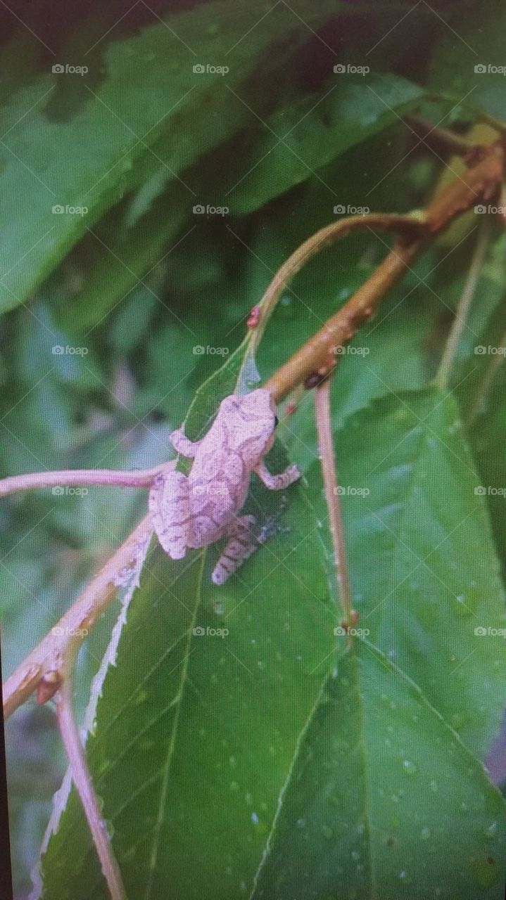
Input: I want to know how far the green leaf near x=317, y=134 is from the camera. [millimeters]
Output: Depth: 99 mm.
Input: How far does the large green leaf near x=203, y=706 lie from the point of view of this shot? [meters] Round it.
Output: Close to 0.10 m.
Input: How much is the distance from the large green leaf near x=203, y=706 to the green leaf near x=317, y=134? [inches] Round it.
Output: About 3 in apart.
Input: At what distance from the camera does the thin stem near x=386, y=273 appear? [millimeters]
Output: I'd say 101 mm.
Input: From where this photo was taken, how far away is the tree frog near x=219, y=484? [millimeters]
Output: Maybe 100 mm.
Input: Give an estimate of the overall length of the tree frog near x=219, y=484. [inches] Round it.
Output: Looks like 1 in.
